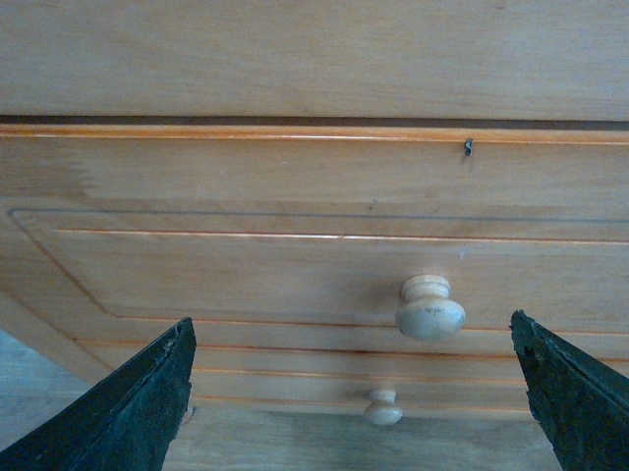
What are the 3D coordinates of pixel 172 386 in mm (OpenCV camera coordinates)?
(-31, 32, 86)

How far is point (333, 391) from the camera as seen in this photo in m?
0.26

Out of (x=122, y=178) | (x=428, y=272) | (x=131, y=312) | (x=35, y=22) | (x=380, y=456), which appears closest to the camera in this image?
(x=35, y=22)

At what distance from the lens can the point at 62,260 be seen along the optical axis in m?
0.14

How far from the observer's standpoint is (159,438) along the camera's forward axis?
0.267ft

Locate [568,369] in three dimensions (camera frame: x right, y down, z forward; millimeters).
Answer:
(52, 26, 79)

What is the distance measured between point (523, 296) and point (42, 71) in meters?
0.16

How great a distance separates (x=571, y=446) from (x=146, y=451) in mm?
86

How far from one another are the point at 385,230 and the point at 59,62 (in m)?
0.09

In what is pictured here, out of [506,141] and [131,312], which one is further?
[131,312]

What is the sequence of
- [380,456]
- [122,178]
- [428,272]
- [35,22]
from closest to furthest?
1. [35,22]
2. [122,178]
3. [428,272]
4. [380,456]

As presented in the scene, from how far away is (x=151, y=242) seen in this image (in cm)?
13.2

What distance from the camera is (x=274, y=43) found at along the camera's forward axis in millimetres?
81

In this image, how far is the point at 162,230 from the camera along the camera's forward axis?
125mm

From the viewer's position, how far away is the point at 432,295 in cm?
13.4

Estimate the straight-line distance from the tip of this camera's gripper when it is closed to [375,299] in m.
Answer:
0.05

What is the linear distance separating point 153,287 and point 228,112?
0.09m

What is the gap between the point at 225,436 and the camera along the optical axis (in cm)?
42.0

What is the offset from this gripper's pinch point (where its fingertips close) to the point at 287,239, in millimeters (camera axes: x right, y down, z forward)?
(-17, -23, 26)

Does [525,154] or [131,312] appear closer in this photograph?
[525,154]

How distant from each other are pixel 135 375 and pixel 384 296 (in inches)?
3.82

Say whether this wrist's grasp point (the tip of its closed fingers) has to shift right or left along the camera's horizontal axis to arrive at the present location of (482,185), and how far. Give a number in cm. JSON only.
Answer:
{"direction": "right", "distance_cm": 3.7}

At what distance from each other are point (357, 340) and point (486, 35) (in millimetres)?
139

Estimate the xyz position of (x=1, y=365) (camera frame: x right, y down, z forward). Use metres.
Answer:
(-0.387, 0.155, 0.478)

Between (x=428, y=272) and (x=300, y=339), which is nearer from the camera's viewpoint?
(x=428, y=272)

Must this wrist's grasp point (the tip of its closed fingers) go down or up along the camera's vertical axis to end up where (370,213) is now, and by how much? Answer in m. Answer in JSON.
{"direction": "up", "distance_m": 0.030}

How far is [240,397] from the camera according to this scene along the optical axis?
0.935 feet
